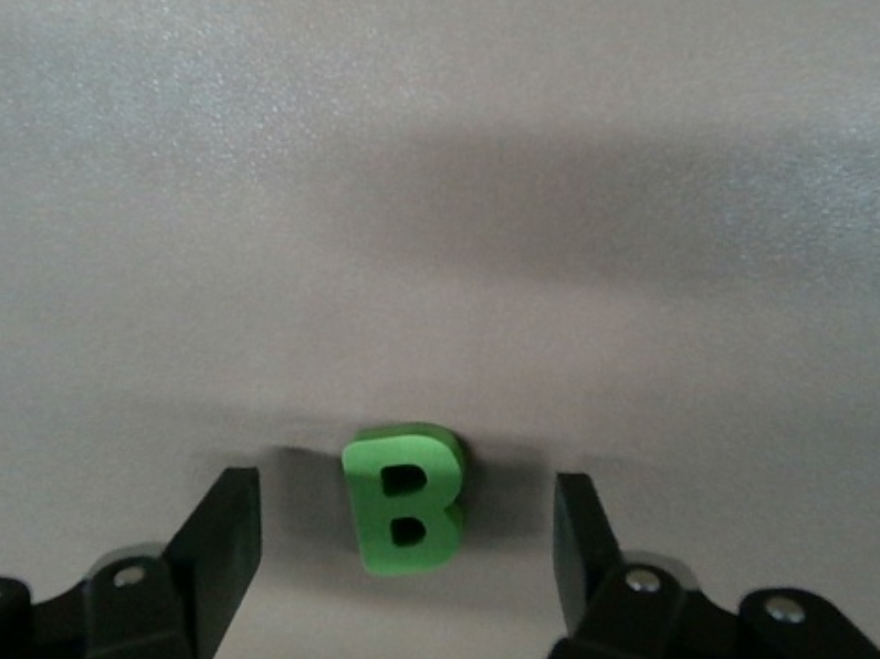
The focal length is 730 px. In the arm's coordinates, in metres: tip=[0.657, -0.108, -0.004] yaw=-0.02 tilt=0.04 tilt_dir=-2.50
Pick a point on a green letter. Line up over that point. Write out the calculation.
Green letter: pixel (401, 467)
Spot straight below the gripper: (405, 524)
Gap right in the picture ≈ 0.000 m
Gap up in the picture ≈ 0.014 m
Picture right, in the arm's axes = (cos(yaw), sin(yaw)) = (cos(-0.02), sin(-0.02)) = (1.000, -0.020)
Picture up, in the arm's axes = (-sin(yaw), cos(yaw)) = (0.020, 1.000)
Move = gap right · picture right + gap up · picture up = 0.000 · (1.000, -0.020) + 0.014 · (0.020, 1.000) = (0.000, 0.014) m
Target = tip + move = (0.657, -0.108) + (0.000, 0.014) = (0.657, -0.094) m
Length of the move = √(0.000² + 0.014²) = 0.014 m
Already lined up (within 0.02 m)? 0.014 < 0.02, so yes
